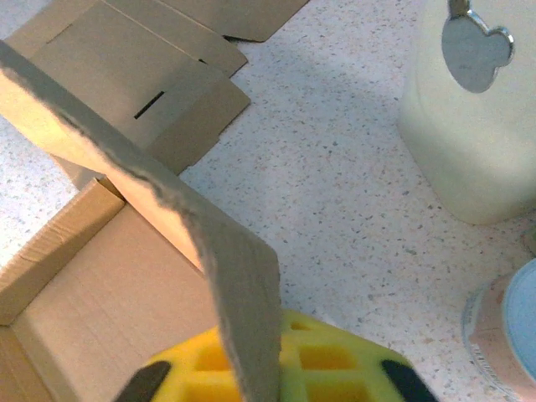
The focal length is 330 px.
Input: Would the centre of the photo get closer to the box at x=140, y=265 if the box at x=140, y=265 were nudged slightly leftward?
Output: no
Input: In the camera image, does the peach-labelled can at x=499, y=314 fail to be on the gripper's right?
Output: no
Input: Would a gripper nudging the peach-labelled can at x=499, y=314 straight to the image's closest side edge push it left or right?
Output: right
